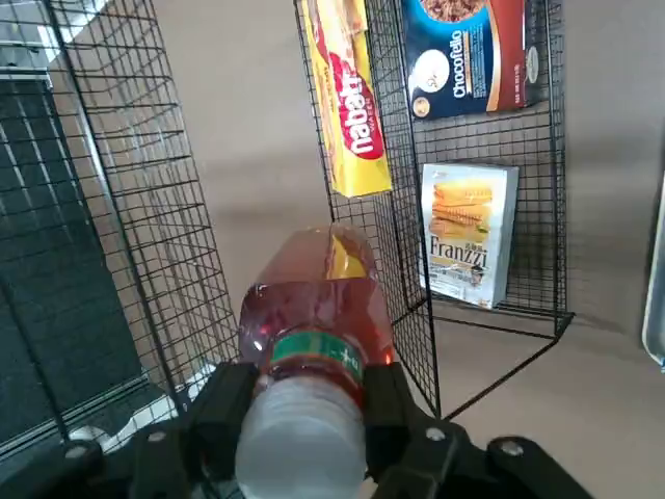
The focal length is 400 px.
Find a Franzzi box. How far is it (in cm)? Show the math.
Pixel: (468, 234)
Edge pixels: (459, 299), (471, 164)
Apparent span = sqrt((471 - 459)^2 + (299 - 164)^2) = 136 px
True span ≈ 15.9 cm
Distance from the camera = focal length * true span / apparent span = 400 * 15.9 / 136 = 46.8 cm
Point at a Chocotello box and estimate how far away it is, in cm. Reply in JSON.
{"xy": [468, 53], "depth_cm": 38.0}
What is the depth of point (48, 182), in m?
1.337
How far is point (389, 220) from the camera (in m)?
0.577
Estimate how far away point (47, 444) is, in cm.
143.3
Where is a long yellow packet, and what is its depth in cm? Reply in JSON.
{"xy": [348, 94], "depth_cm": 29.6}
